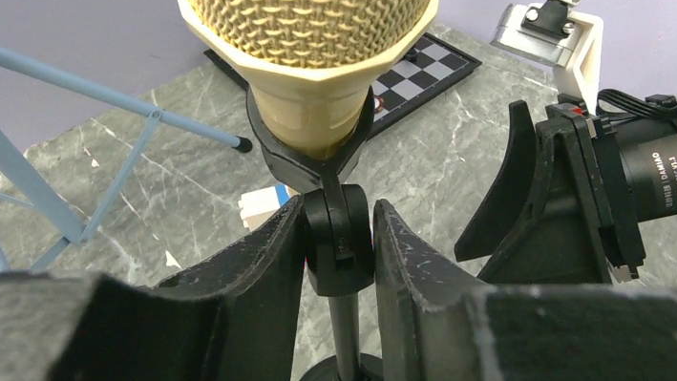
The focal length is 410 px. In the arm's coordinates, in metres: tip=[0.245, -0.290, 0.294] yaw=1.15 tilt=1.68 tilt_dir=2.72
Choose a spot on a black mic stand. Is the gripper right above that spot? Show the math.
Black mic stand: pixel (337, 241)
Going straight down, the gripper lands at: (341, 205)
Offset right in the image: about 0.000 m
Offset up in the image: about -0.021 m
Image right, in the arm's axes = (cos(yaw), sin(yaw)) = (cos(1.15), sin(1.15)) = (0.408, 0.913)
Image up, in the arm's axes = (-sin(yaw), cos(yaw)) = (-0.913, 0.408)
Move = offset right * image right + offset up * image up = 0.000 * (0.408, 0.913) + (-0.021) * (-0.913, 0.408) = (0.019, -0.009) m
New position = tip + move = (0.245, -0.290) + (0.019, -0.009) = (0.264, -0.299) m
Length of the move = sqrt(0.019^2 + (-0.009)^2) = 0.021 m
Lined up (within 0.02 m)? 0.021 >= 0.02, so no
